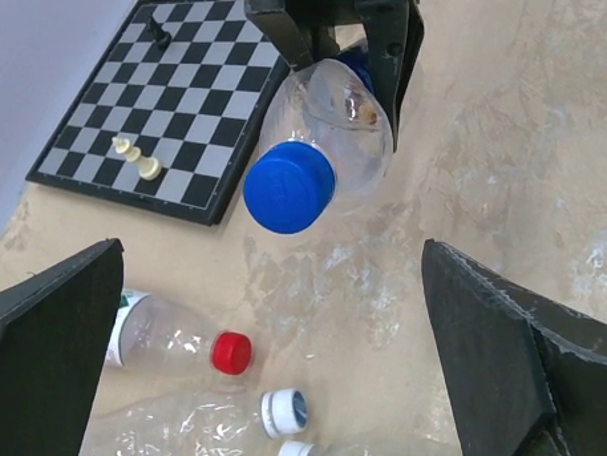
If this photo were converted to a disparity image with closer points shown lighter, which would be lighter, the bottle @ (310, 150) or the white cap @ (283, 407)?
Answer: the bottle
Moving at the same steady speed straight from the camera, which could the gripper reach last, the white cap @ (283, 407) or the bottle @ (310, 150)?
Answer: the white cap
